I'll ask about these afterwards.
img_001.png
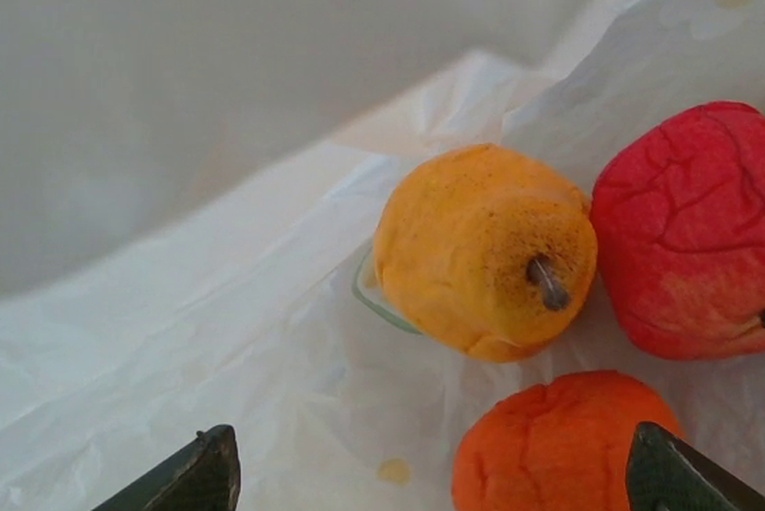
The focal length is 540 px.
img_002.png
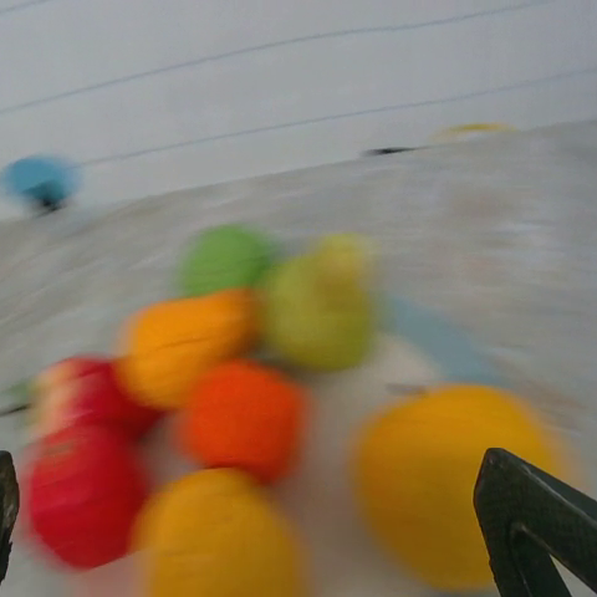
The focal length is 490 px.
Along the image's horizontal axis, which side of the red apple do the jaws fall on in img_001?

left

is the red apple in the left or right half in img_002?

left

